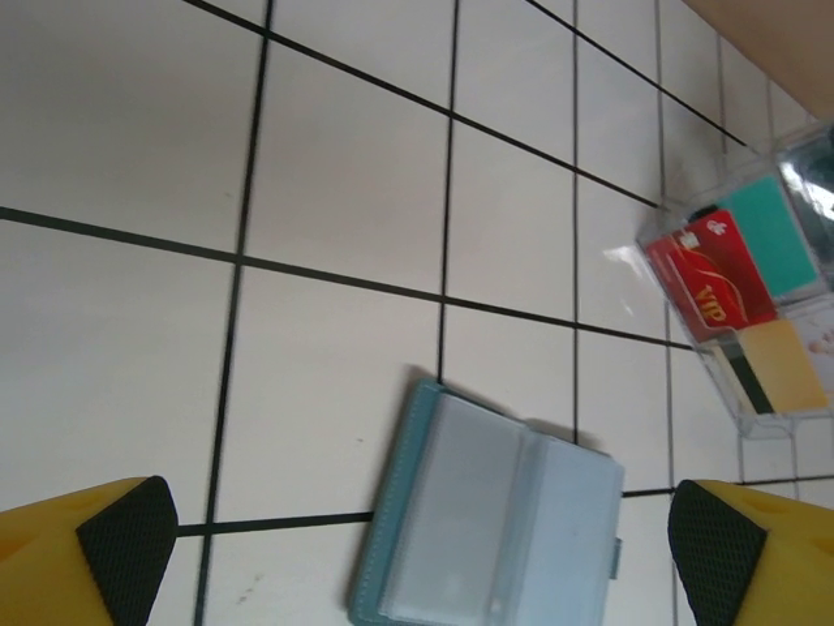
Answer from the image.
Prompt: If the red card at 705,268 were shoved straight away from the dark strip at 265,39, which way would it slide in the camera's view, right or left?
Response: right

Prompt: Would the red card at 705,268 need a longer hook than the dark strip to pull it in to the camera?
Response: yes

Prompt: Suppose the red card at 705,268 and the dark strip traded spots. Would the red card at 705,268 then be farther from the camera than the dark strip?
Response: no

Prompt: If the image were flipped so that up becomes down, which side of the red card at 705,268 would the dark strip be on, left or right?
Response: left

